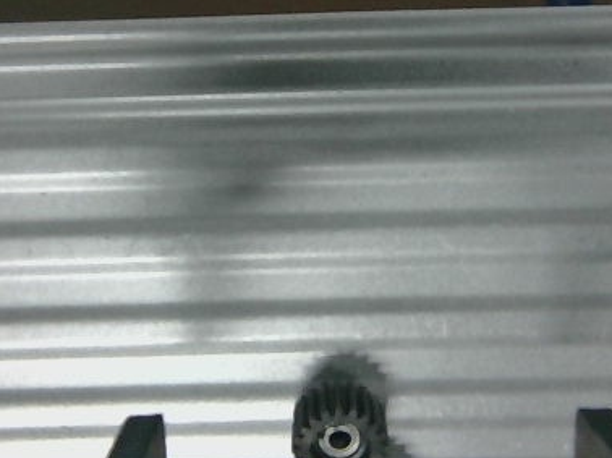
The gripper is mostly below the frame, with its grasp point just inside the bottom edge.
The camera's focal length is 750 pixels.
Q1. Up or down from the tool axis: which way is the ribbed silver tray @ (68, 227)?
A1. It's up in the gripper's frame.

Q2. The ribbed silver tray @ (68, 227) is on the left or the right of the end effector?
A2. Left, I think.

